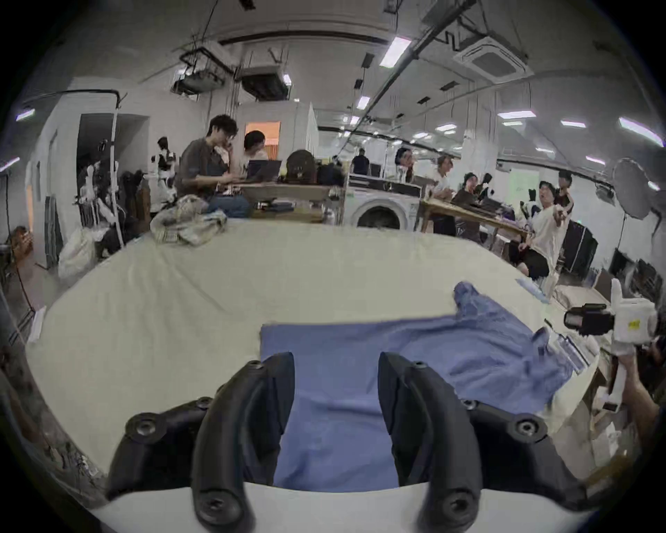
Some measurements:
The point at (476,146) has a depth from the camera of 438.9 centimetres.
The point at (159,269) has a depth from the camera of 44.1 centimetres.
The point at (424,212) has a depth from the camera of 143.9 centimetres.
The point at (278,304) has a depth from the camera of 40.7 centimetres.
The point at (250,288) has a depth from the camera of 44.1 centimetres.
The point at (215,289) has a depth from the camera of 41.5 centimetres.
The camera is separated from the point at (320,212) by 184.7 centimetres.
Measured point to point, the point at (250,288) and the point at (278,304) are 9.0 centimetres apart.
